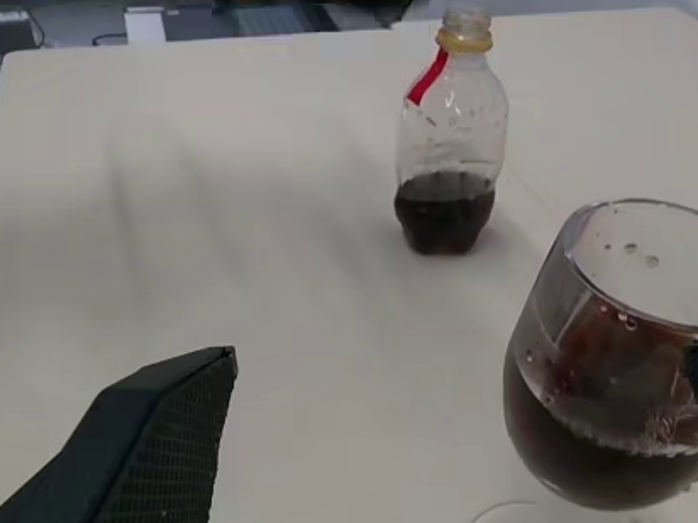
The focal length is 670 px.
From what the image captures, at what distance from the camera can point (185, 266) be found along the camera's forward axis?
1.441ft

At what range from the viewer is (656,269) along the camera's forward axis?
203 mm

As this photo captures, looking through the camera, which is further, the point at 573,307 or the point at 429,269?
the point at 429,269

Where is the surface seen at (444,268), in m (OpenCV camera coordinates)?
(0.063, 0.005, 0.443)

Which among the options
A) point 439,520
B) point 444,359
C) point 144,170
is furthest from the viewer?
point 144,170

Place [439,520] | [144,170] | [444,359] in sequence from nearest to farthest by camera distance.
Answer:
[439,520], [444,359], [144,170]

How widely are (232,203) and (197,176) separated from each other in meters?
0.045

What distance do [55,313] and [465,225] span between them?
10.11 inches

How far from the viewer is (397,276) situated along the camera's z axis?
0.435m

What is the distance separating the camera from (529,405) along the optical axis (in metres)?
0.200

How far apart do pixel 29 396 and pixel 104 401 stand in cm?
31.9

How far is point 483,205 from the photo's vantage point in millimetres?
437

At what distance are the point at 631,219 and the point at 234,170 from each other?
371 mm

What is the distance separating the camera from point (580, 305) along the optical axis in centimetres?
17.4

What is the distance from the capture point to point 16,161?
532mm

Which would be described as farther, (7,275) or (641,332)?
(7,275)

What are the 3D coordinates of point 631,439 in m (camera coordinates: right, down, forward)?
(0.077, 0.049, 0.177)

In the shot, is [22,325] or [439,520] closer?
[439,520]

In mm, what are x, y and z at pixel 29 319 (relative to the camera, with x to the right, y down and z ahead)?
(-186, 34, 403)

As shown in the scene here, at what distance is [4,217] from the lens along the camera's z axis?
18.84 inches

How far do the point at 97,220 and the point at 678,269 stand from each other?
0.389 meters

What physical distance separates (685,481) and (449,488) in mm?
146

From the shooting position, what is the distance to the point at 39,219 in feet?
1.563
